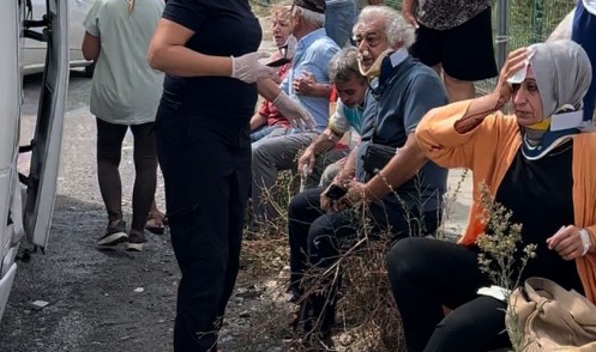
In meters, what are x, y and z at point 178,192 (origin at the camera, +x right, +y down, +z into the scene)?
(-0.46, 0.06, 4.45)

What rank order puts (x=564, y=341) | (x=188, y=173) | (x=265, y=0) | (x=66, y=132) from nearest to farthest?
1. (x=564, y=341)
2. (x=188, y=173)
3. (x=66, y=132)
4. (x=265, y=0)

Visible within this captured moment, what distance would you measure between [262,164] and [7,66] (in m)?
3.16

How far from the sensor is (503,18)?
339 inches

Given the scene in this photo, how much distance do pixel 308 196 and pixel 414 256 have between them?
4.21 ft

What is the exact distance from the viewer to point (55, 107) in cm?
486

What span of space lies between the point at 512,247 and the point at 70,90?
10299 mm

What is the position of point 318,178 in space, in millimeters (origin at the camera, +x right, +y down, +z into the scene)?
(109, 16, 6177)

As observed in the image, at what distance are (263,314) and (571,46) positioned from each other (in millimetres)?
2046

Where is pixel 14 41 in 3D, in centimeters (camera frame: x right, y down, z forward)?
(-86, -41, 358)

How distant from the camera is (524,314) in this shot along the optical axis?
3683 millimetres

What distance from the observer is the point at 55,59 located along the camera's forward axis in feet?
16.2

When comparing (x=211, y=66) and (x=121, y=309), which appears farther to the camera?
(x=121, y=309)

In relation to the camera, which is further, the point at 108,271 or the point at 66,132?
the point at 66,132

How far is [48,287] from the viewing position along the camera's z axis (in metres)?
6.27

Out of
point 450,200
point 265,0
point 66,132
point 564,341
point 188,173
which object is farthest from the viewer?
point 265,0

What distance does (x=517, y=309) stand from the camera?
366cm

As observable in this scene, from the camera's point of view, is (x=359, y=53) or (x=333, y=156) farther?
(x=333, y=156)

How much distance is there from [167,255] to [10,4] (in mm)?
3468

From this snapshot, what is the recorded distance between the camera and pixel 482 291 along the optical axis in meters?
3.87

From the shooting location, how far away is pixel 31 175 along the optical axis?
4.87 metres

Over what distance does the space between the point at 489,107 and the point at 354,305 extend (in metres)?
1.22

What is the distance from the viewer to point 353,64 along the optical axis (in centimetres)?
532
